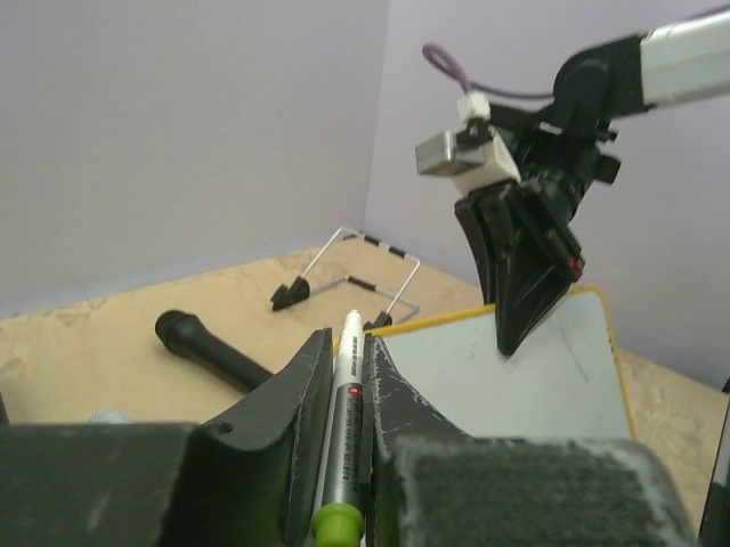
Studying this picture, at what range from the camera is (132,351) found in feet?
1.702

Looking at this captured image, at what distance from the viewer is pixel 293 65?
73.7cm

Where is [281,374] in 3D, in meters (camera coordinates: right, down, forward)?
(-0.022, 0.023, 0.106)

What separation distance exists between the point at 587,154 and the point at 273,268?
549 mm

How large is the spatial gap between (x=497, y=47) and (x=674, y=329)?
1.759ft

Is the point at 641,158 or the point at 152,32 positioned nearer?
the point at 152,32

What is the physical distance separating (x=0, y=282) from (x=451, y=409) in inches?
22.26

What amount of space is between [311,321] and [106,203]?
0.322 metres

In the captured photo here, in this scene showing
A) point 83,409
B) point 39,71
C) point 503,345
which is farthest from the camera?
point 39,71

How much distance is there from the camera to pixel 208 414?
44.3 cm

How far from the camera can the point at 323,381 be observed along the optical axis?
111 mm

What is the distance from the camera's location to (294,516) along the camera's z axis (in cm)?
7.4

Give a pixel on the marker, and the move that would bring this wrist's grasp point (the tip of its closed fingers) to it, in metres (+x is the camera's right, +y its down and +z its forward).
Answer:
[346, 392], offset (0.001, 0.008, -0.024)

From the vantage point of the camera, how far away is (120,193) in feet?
1.985

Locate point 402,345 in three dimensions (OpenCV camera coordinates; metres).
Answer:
(0.020, 0.045, 0.294)

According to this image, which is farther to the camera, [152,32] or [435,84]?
[435,84]

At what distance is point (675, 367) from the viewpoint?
26.60 inches

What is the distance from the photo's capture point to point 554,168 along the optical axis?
371 mm
